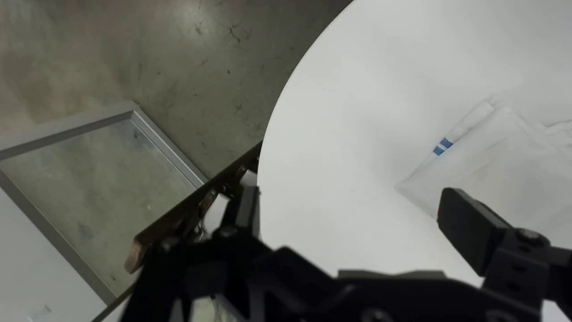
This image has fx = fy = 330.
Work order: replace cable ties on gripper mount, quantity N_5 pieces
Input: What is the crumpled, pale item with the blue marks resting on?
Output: It is resting on a smooth white tabletop.
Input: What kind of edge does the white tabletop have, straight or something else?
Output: A curved, rounded edge
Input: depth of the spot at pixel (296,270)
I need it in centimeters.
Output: 8.9 cm.
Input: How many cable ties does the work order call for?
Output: N_5 pieces
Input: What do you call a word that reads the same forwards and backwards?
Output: A palindrome
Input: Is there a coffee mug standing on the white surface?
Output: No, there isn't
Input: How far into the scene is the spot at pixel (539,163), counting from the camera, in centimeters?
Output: 40.7 cm.
